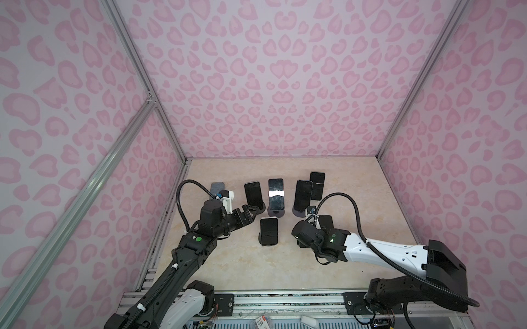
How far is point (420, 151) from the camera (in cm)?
95.1
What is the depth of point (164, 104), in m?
0.991
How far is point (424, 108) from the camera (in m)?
0.922
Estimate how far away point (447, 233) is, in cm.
82.5
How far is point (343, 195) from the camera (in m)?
0.694
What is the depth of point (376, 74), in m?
0.905
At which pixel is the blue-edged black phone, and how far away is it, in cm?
(303, 198), 91.6 cm
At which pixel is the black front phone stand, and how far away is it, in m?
(263, 244), 0.860 m
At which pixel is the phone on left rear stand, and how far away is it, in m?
(253, 191), 0.913 m
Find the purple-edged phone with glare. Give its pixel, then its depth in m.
(276, 192), 0.942 m
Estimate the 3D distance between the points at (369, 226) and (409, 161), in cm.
39.4
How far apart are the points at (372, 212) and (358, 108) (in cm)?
51.7
